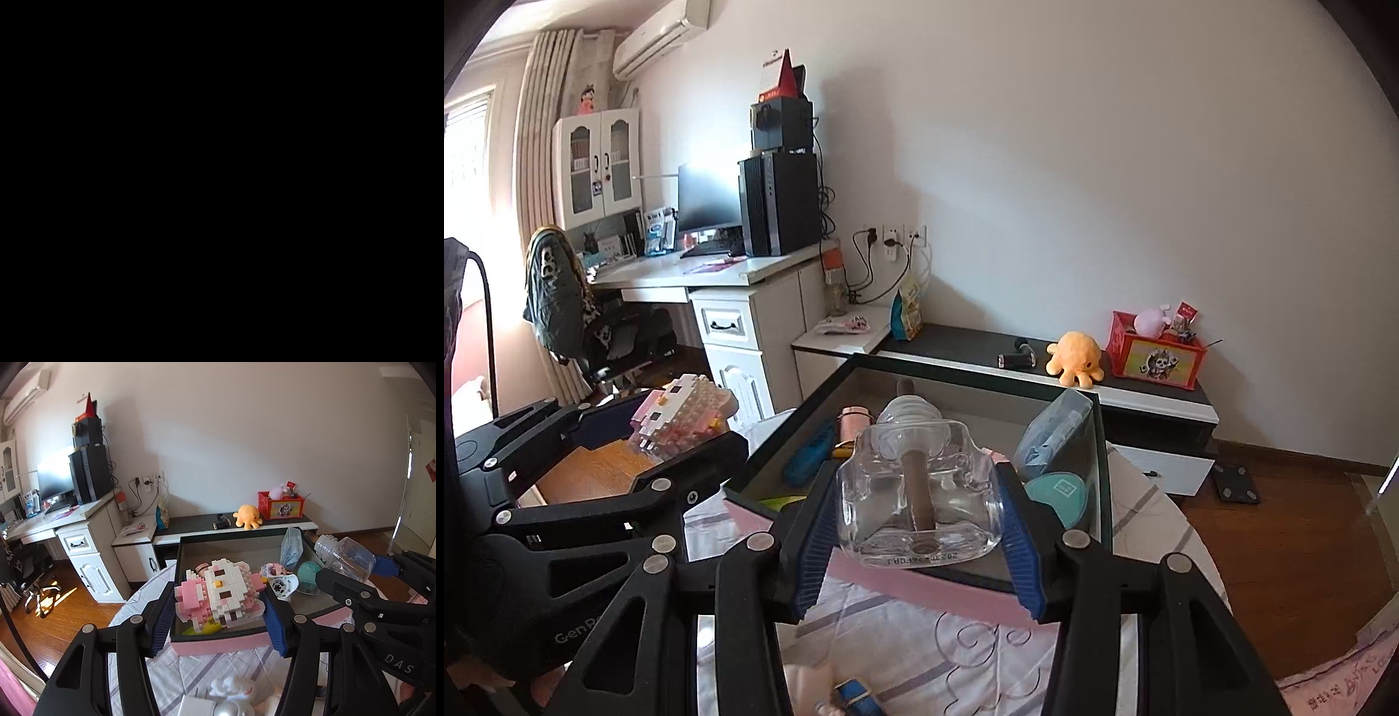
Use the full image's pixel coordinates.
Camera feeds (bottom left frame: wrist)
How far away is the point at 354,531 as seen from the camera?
1.730m

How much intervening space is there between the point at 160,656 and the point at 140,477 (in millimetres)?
1274

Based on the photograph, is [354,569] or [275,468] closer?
[354,569]

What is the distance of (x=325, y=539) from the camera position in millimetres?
124

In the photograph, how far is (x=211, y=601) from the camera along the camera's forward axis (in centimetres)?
9.2

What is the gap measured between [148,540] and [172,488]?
46.6cm

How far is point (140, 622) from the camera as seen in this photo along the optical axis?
7.1 cm

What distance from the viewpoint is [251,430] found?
1110 mm

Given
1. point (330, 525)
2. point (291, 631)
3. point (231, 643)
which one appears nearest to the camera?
point (291, 631)

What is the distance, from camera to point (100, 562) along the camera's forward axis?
2.891 feet

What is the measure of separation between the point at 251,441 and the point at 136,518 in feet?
3.498

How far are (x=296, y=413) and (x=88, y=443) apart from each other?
5.149 feet

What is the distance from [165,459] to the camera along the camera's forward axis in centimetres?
114.1

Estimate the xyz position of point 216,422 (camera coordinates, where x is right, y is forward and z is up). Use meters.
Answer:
(-0.013, 1.055, 0.843)

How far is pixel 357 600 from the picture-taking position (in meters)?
0.075

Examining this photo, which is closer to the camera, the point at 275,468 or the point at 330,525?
the point at 275,468

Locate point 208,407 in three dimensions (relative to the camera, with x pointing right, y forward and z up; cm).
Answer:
(-6.5, 98.8, 95.2)
